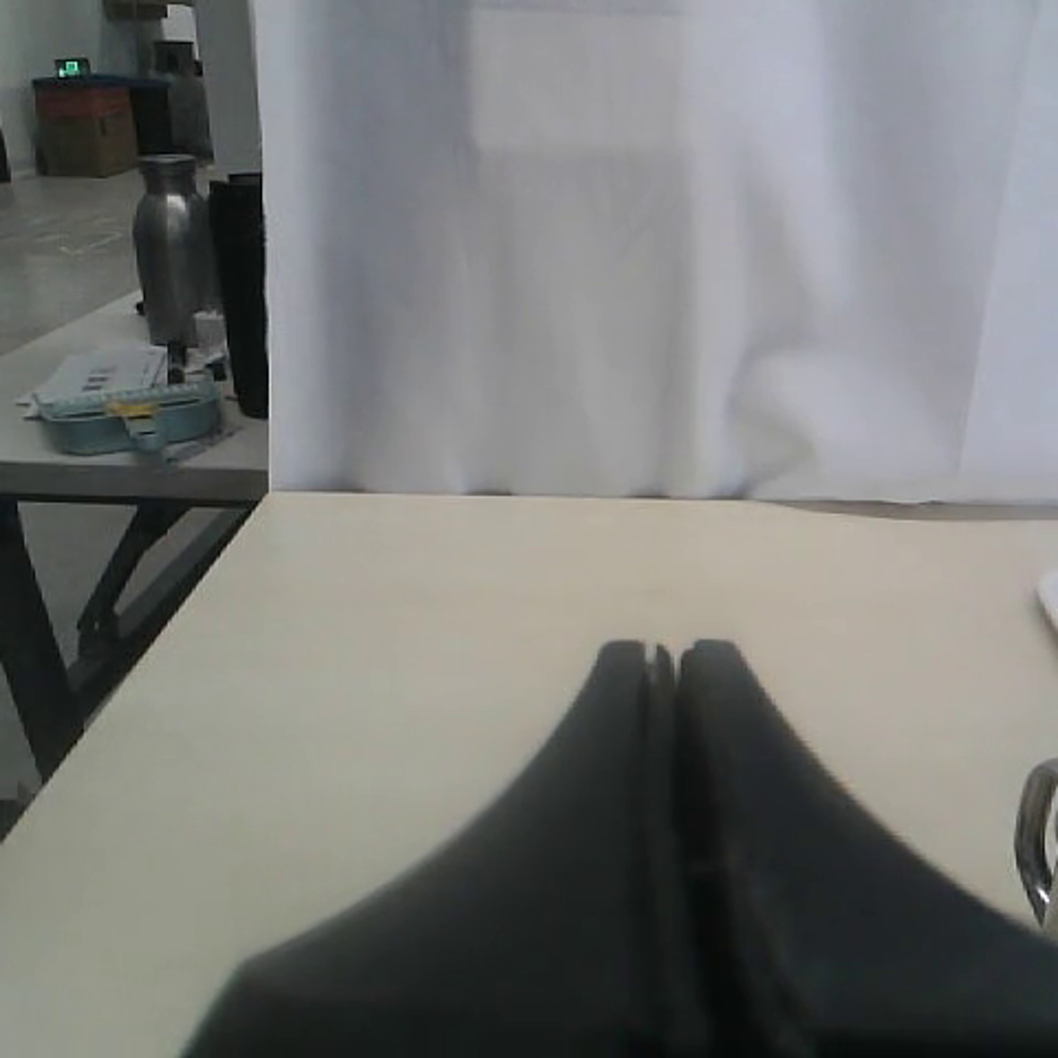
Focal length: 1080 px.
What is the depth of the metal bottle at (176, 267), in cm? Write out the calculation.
Actual size ≈ 18.0 cm
Edges: (160, 154), (187, 344)
Size in pixels = sqrt((187 - 160)^2 + (344 - 154)^2) = 192 px
Distance from the camera = focal length * actual size / size in pixels = 1080 * 18.0 / 192 = 101.2 cm
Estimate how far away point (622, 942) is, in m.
0.061
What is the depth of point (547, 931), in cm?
6.2
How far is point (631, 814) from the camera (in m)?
0.080
